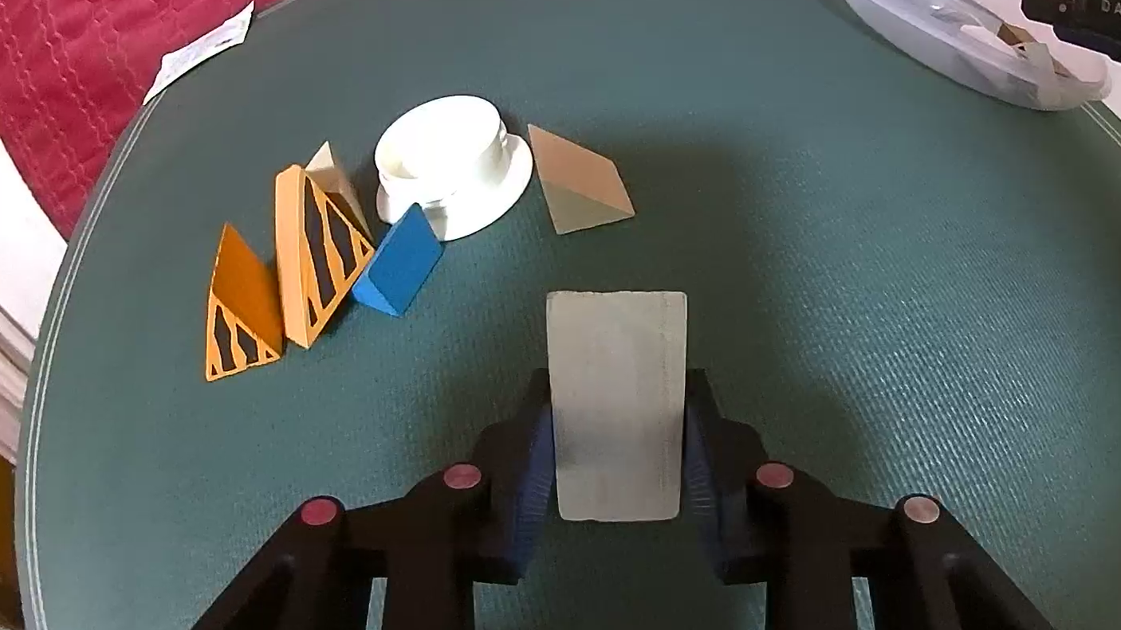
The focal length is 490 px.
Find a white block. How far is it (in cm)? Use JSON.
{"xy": [618, 347], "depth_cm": 10.4}
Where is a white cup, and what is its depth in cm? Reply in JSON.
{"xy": [445, 146], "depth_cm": 16.5}
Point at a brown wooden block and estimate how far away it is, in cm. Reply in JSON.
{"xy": [245, 326], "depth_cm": 12.0}
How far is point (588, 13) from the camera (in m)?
0.271
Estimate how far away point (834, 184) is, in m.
0.174
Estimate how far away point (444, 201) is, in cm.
15.8
